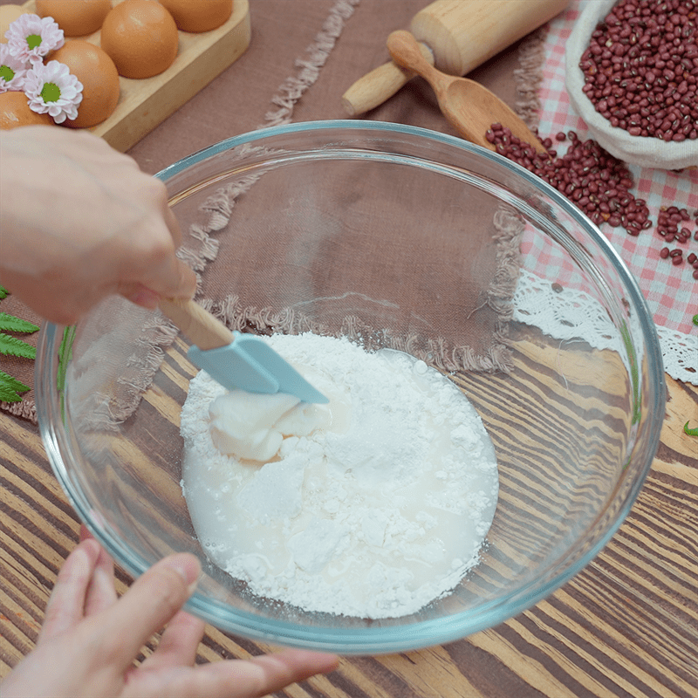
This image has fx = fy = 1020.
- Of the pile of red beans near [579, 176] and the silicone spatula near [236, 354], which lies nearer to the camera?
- the silicone spatula
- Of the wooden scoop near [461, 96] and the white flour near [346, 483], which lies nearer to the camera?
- the white flour
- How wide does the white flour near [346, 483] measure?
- 148 mm
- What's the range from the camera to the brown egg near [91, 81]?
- 550 mm
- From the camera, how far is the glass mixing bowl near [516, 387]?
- 522 mm
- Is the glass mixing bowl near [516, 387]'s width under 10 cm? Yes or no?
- no
